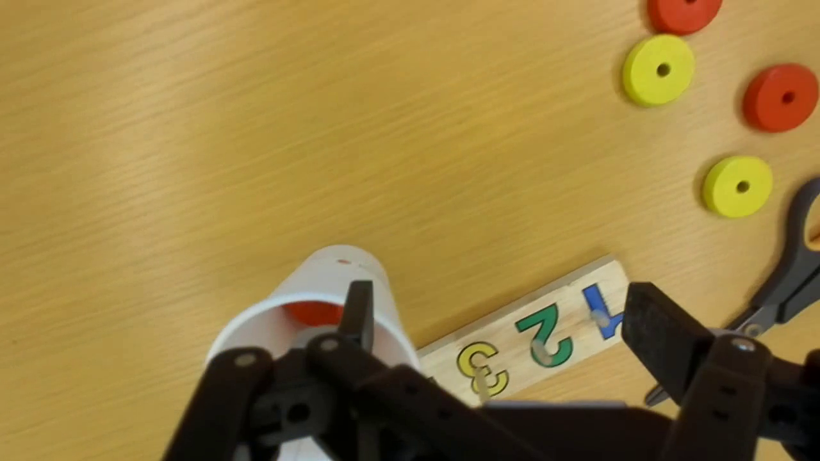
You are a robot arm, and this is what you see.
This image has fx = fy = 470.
**Question:** In a left-right flipped copy of this picture, which side would the scissors be on relative to the yellow disc located at [658, 66], right or left?
**Answer:** left

**Question:** A sideways reach starts at the yellow disc located at [658, 66] and ends at the scissors. Which image direction is that, right or left?
**Answer:** right

**Question:** With image rows numbered from the top starting at zero, is the row number of the yellow disc located at [658, 66] larger than that of the scissors?
**Answer:** no

